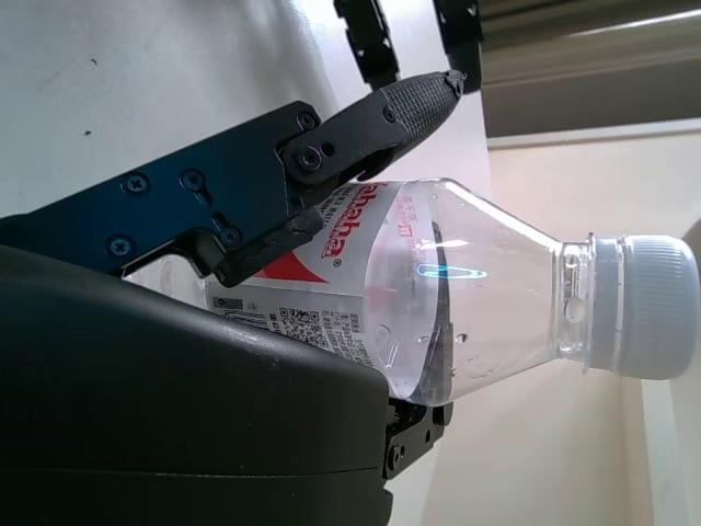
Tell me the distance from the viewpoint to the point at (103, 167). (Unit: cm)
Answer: approximately 15.1 centimetres
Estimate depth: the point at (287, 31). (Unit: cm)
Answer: approximately 24.1 centimetres
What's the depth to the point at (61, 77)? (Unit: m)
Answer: approximately 0.136 metres
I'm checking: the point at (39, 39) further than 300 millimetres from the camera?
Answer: no
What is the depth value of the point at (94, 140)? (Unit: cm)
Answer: approximately 14.7 centimetres
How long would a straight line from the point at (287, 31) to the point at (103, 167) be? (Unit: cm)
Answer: approximately 14.2 centimetres
